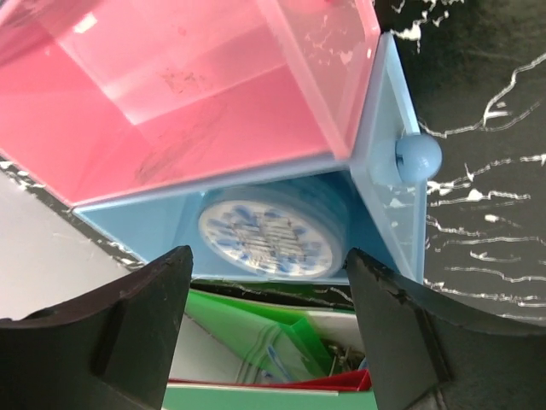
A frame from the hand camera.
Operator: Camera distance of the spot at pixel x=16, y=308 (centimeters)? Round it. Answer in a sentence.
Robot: The spot at pixel x=16, y=308 sits 36 centimeters from the camera.
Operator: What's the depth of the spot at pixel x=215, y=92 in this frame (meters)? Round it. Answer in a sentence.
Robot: Measured from the camera, the spot at pixel x=215, y=92 is 0.18 meters away.
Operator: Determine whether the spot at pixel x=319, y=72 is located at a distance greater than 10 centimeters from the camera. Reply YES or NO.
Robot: NO
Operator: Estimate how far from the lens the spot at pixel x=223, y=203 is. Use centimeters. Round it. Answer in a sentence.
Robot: From the lens, the spot at pixel x=223, y=203 is about 13 centimeters away.
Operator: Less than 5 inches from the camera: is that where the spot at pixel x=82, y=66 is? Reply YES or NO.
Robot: NO
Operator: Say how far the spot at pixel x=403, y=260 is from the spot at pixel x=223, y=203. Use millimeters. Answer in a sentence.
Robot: Going straight from the spot at pixel x=403, y=260 to the spot at pixel x=223, y=203 covers 69 millimeters.
